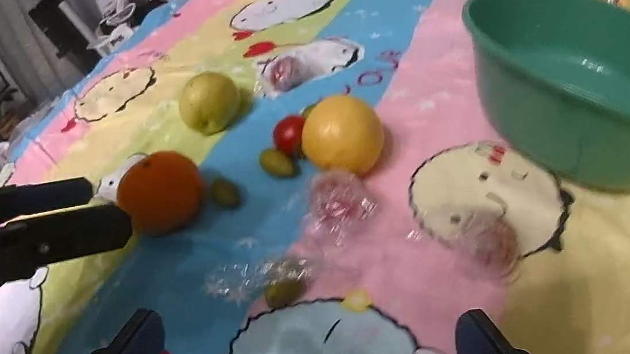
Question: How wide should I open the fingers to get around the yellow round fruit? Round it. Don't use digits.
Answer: five centimetres

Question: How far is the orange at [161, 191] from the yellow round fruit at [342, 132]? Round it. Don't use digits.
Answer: twelve centimetres

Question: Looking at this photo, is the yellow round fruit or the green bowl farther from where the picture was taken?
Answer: the yellow round fruit

